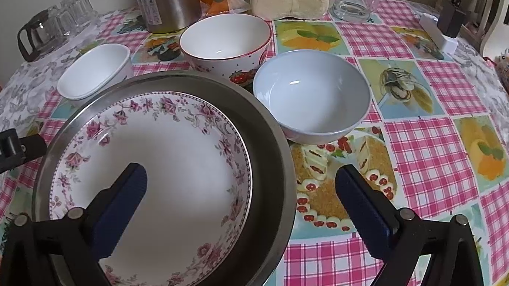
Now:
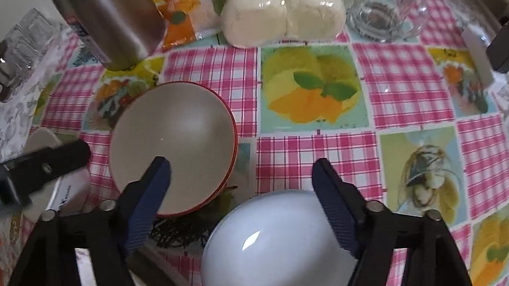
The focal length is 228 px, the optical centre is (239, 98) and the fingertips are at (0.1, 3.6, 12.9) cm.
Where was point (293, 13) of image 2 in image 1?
out of view
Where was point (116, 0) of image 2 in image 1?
out of view
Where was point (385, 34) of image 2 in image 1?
[358, 19]
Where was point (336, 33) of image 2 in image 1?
[323, 11]
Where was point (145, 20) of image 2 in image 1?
[191, 2]
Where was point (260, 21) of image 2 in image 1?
out of view
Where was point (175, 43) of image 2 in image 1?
[215, 15]
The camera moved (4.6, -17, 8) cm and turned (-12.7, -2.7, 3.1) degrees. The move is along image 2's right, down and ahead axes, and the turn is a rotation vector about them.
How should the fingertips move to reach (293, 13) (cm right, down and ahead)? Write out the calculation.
Match in image 1: out of view, so can't triangulate
Depth by eye ≈ 23.0 cm
Right of the camera ≈ 5.9 cm
Down from the camera ≈ -9.2 cm
From the fingertips = (right, down, depth) - fingertips = (5.9, -9.2, 23.0) - (0.1, 3.6, 12.9) = (5.8, -12.8, 10.1) cm
Between the fingers? no
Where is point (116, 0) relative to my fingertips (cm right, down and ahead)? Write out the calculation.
Match in image 1: out of view, so can't triangulate
Depth by eye ≈ 23.3 cm
Right of the camera ≈ -15.2 cm
Down from the camera ≈ -12.0 cm
From the fingertips = (right, down, depth) - fingertips = (-15.2, -12.0, 23.3) - (0.1, 3.6, 12.9) = (-15.3, -15.6, 10.4) cm
Between the fingers? no
